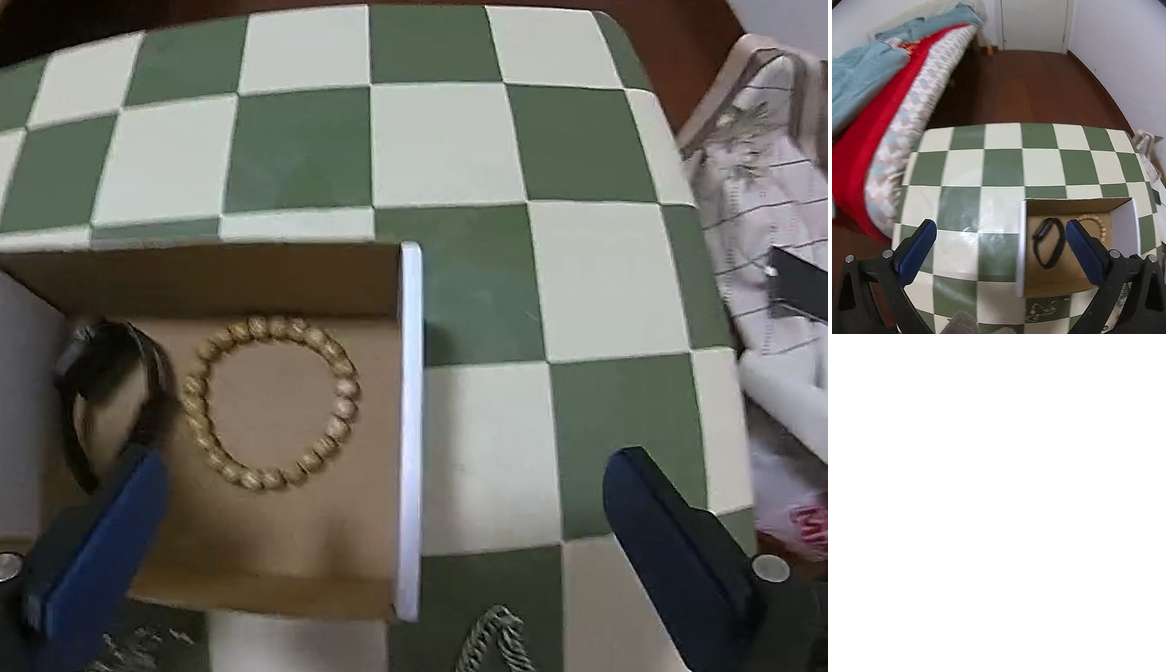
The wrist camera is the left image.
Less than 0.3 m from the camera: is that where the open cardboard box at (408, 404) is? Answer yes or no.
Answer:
yes
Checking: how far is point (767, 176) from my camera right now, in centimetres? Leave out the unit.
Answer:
56.7
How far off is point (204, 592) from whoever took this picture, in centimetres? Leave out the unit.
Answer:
16.1
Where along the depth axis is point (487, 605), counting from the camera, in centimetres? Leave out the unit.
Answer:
21.3
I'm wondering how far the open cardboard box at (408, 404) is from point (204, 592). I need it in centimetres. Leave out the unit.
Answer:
9.6
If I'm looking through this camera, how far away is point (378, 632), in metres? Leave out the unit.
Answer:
0.208
